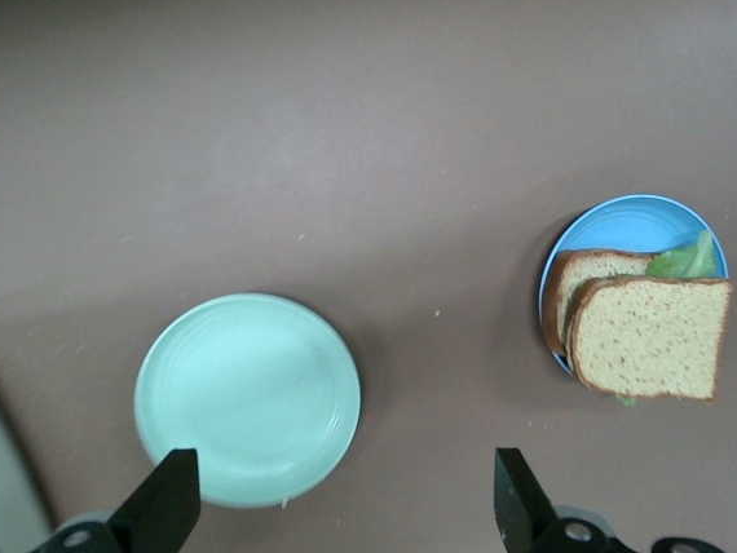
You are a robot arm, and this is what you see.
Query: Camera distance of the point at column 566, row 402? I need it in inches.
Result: 20.2 inches
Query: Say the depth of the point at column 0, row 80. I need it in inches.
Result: 16.6 inches
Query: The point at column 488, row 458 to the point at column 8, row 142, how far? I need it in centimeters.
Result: 53.0 centimeters
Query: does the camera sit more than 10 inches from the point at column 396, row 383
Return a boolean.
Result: true
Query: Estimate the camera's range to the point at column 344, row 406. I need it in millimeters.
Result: 470 millimeters
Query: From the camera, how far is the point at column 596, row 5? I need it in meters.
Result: 0.461 meters
